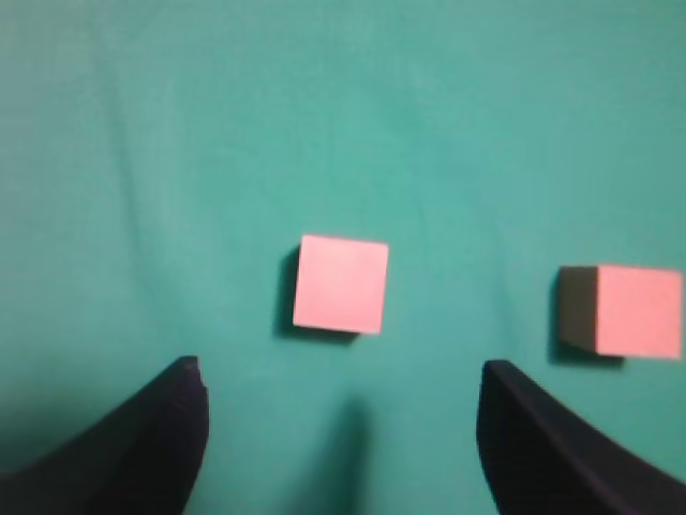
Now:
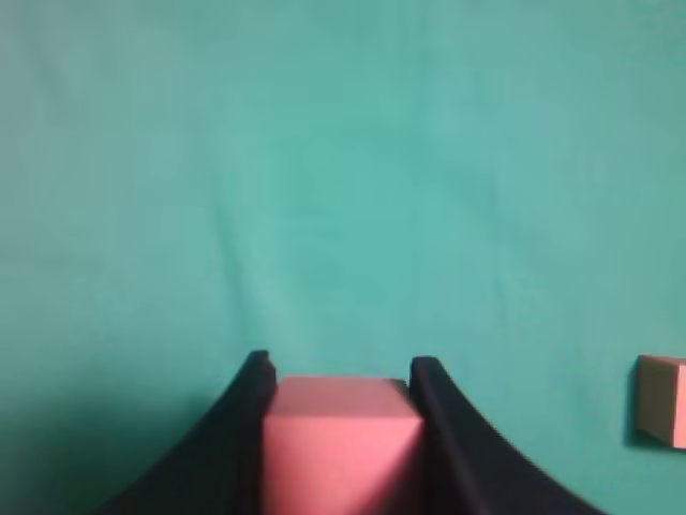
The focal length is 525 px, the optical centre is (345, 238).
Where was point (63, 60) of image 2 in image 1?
out of view
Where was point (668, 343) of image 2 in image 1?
[588, 252]
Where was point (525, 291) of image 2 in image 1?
[442, 204]
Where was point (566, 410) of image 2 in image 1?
[487, 328]
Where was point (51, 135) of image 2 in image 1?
out of view
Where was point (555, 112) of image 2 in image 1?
out of view
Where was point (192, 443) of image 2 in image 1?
on the gripper
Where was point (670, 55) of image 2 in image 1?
out of view
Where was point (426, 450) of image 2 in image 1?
on the gripper
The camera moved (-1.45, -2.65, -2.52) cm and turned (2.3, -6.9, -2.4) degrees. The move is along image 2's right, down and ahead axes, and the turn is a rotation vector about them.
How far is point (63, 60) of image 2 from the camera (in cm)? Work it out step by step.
Match in image 1: out of view, so can't triangulate
Estimated depth ≈ 25.5 cm
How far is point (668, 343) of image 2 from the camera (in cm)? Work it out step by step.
Match in image 1: (588, 252)
Lens distortion: small
Corrected for the turn = (588, 252) rotated by (-2.3, 6.9, 2.4) degrees = (669, 287)
Parallax in y = 287 - 343 = -56 px
Pixels from centre = 287 - 238 = 49 px
Depth = (focal length · move down - pixels from centre · move ahead) / parallax = (525 · (-2.65) - 49 · (-2.52)) / (-56) = (-1391.25 - (-123.48)) / (-56) = -1267.77 / (-56) = 22.6 cm
